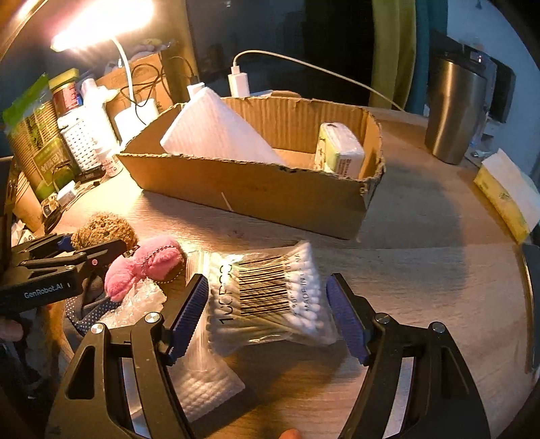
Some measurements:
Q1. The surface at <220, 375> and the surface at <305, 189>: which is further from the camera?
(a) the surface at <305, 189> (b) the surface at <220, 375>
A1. (a)

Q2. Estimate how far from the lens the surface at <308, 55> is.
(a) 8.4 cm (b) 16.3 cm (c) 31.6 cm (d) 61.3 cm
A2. (d)

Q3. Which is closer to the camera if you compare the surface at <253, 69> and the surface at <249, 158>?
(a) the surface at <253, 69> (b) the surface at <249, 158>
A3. (b)

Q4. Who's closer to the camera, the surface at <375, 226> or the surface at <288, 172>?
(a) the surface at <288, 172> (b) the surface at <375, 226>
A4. (a)

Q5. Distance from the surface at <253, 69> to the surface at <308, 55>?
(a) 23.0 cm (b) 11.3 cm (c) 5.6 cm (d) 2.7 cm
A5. (a)

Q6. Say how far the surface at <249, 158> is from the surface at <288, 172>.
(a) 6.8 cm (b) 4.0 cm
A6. (a)

